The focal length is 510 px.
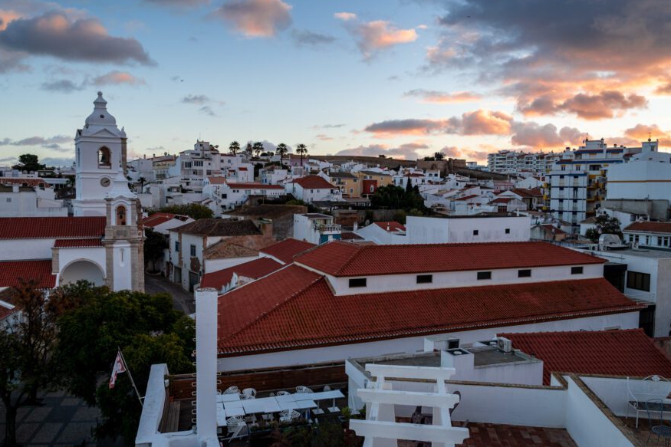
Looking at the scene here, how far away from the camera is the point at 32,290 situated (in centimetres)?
2038

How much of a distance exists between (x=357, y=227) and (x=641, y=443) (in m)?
46.9

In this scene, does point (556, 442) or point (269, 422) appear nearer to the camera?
point (556, 442)

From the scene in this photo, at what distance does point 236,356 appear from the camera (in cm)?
1620

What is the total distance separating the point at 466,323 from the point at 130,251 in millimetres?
22904

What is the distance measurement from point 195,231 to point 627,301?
31726 mm

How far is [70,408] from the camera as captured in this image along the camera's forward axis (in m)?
21.6

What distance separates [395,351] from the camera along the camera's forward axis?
1849cm

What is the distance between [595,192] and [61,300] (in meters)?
67.5

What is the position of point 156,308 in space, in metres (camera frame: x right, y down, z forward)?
(-6.96, 3.30, 19.38)

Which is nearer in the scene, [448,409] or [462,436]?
[462,436]

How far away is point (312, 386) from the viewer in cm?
1482

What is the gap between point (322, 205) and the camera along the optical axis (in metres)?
70.9

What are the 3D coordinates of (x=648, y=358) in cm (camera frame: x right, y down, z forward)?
(932, 403, 1546)

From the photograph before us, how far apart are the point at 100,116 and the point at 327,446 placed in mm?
35544

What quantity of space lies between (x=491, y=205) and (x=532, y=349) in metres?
52.8

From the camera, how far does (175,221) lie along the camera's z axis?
53090 millimetres

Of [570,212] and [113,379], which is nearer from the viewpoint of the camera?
[113,379]

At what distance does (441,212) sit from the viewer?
72756mm

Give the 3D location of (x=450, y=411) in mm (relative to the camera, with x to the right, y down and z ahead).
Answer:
(2199, 3605, 9786)

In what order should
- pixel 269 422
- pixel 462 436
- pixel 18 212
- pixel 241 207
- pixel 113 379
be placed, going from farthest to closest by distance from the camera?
1. pixel 241 207
2. pixel 18 212
3. pixel 113 379
4. pixel 269 422
5. pixel 462 436

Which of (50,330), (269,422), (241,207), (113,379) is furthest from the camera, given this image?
(241,207)

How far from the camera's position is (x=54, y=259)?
31321mm
